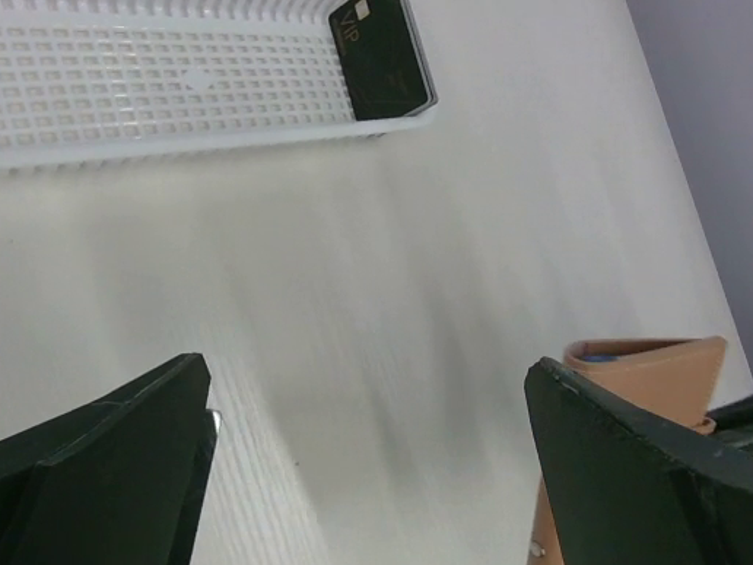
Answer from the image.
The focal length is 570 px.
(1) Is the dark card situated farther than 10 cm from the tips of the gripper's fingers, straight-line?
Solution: Yes.
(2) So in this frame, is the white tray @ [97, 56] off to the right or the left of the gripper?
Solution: Left.
